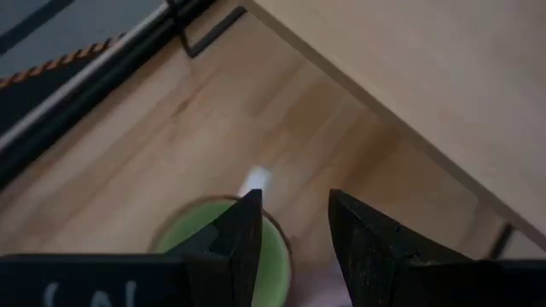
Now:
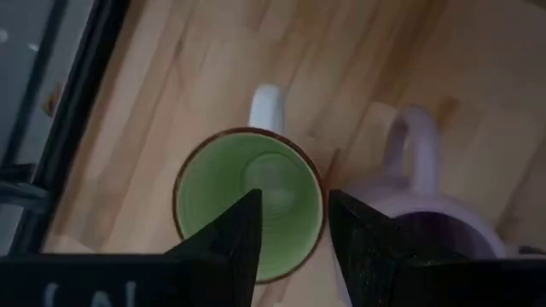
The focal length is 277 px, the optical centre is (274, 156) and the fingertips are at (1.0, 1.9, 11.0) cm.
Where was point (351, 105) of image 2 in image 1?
[316, 198]
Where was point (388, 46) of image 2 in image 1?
[353, 162]
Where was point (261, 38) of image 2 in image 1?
[255, 124]
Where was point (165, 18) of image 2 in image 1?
[180, 79]
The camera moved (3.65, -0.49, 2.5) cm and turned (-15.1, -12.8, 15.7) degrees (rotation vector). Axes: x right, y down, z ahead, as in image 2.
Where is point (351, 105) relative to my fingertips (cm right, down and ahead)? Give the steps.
Match in image 1: (316, 198)
Lens distortion: small
Without the rotation = (316, 198) rotated by (15.1, 12.8, -15.7) degrees = (383, 103)
Parallax in x = 383 - 351 = 32 px
Pixels from centre = 383 - 274 = 109 px
Depth = (focal length * move right - pixels from centre * move ahead) / parallax = (277 * 3.65 - 109 * 2.5) / 32 = (1011.05 - 272.5) / 32 = 738.55 / 32 = 23.1 cm
Right of the camera = (x - centre x) * depth / focal length = (351 - 274) * 23.1 / 277 = 6.4 cm
Down from the camera = (y - centre y) * depth / focal length = (105 - 156) * 23.1 / 277 = -4.3 cm
Offset = (right, down, depth) - fingertips = (6.4, -4.3, 23.1) - (1.0, 1.9, 11.0) = (5.4, -6.2, 12.1) cm
Would closing now pinch that exact spot? no
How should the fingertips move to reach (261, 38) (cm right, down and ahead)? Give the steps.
Match in image 1: (255, 124)
Lens distortion: small
Without the rotation = (255, 124) rotated by (15.1, 12.8, -15.7) degrees = (298, 44)
Parallax in x = 298 - 261 = 37 px
Pixels from centre = 298 - 274 = 24 px
Depth = (focal length * move right - pixels from centre * move ahead) / parallax = (277 * 3.65 - 24 * 2.5) / 37 = (1011.05 - 60) / 37 = 951.05 / 37 = 25.7 cm
Right of the camera = (x - centre x) * depth / focal length = (261 - 274) * 25.7 / 277 = -1.2 cm
Down from the camera = (y - centre y) * depth / focal length = (38 - 156) * 25.7 / 277 = -10.9 cm
Offset = (right, down, depth) - fingertips = (-1.2, -10.9, 25.7) - (1.0, 1.9, 11.0) = (-2.2, -12.8, 14.7) cm
Would closing now pinch that exact spot? no
